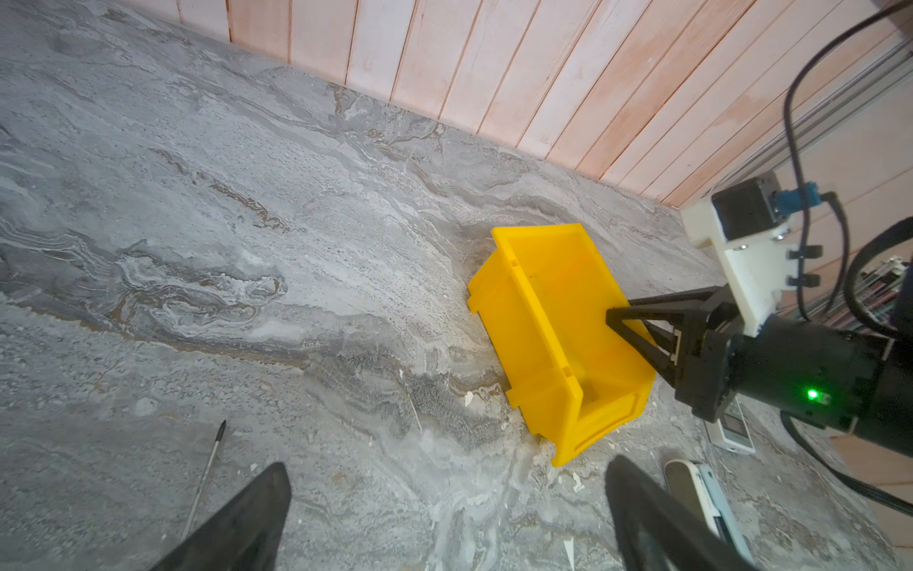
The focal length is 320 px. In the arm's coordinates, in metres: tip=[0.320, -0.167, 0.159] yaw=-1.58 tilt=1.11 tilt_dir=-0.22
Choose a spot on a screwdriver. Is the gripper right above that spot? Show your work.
Screwdriver: pixel (207, 469)
Going straight down, the gripper lands at: (355, 509)
Offset right in the picture ≈ -0.087 m
Offset up in the picture ≈ 0.017 m
Picture right, in the arm's axes = (cos(yaw), sin(yaw)) = (cos(-1.58), sin(-1.58)) = (-0.009, -1.000)
Picture up, in the arm's axes = (-sin(yaw), cos(yaw)) = (1.000, -0.009)
Move = offset right × picture right + offset up × picture up = -0.087 × (-0.009, -1.000) + 0.017 × (1.000, -0.009) = (0.018, 0.087) m
Target = tip + move = (0.320, -0.167) + (0.018, 0.087) = (0.338, -0.080) m
Length of the move = √(0.018² + 0.087²) = 0.089 m
Lined up (within 0.02 m)? 0.089 ≥ 0.02, so no
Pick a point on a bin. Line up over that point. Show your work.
Bin: pixel (509, 317)
Going straight down, the gripper lands at: (355, 509)
Offset right in the picture ≈ 0.106 m
Offset up in the picture ≈ 0.132 m
Picture right, in the arm's axes = (cos(yaw), sin(yaw)) = (cos(-1.58), sin(-1.58)) = (-0.009, -1.000)
Picture up, in the arm's axes = (-sin(yaw), cos(yaw)) = (1.000, -0.009)
Move = offset right × picture right + offset up × picture up = 0.106 × (-0.009, -1.000) + 0.132 × (1.000, -0.009) = (0.131, -0.107) m
Target = tip + move = (0.320, -0.167) + (0.131, -0.107) = (0.451, -0.274) m
Length of the move = √(0.131² + (-0.107)²) = 0.169 m
Lined up to begin with (within 0.02 m)? 0.169 ≥ 0.02, so no
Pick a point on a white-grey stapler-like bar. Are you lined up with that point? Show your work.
White-grey stapler-like bar: pixel (692, 489)
Going straight down, the gripper lands at: (355, 509)
Offset right in the picture ≈ 0.304 m
Offset up in the picture ≈ 0.016 m
Picture right, in the arm's axes = (cos(yaw), sin(yaw)) = (cos(-1.58), sin(-1.58)) = (-0.009, -1.000)
Picture up, in the arm's axes = (-sin(yaw), cos(yaw)) = (1.000, -0.009)
Move = offset right × picture right + offset up × picture up = 0.304 × (-0.009, -1.000) + 0.016 × (1.000, -0.009) = (0.013, -0.304) m
Target = tip + move = (0.320, -0.167) + (0.013, -0.304) = (0.333, -0.471) m
Length of the move = √(0.013² + (-0.304)²) = 0.304 m
Lined up (within 0.02 m)? 0.304 ≥ 0.02, so no
